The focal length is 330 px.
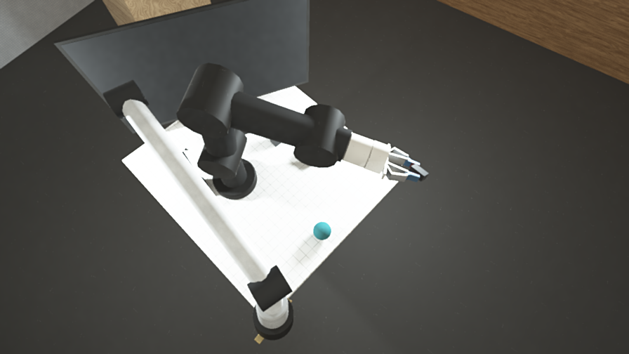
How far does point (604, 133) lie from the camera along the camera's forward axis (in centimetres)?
218.6

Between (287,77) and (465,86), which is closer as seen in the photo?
(287,77)

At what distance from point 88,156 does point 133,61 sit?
1473 mm

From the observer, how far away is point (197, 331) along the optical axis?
1643 mm

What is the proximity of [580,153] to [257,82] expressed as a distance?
6.987ft

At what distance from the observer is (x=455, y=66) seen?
7.838 ft

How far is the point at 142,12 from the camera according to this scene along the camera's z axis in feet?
5.286

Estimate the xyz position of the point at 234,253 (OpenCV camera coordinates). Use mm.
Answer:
(-134, 129, 562)

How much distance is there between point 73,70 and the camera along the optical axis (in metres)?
2.286

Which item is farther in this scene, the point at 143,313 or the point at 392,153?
the point at 143,313

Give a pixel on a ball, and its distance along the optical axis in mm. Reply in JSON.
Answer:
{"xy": [321, 230], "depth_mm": 1004}

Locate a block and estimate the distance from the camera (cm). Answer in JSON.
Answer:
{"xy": [419, 171], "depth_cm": 80.6}

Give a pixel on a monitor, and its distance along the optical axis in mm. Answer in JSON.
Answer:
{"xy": [193, 41], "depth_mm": 879}

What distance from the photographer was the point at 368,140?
0.802 metres

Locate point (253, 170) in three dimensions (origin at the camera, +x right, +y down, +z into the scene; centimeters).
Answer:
(-20.3, -2.2, 110.4)

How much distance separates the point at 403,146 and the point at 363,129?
0.273m

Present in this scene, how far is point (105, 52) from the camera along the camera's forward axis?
0.815 metres

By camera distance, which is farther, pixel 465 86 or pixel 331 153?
pixel 465 86

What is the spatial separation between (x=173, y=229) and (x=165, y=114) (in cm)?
96.7

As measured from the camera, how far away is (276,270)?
56.0cm
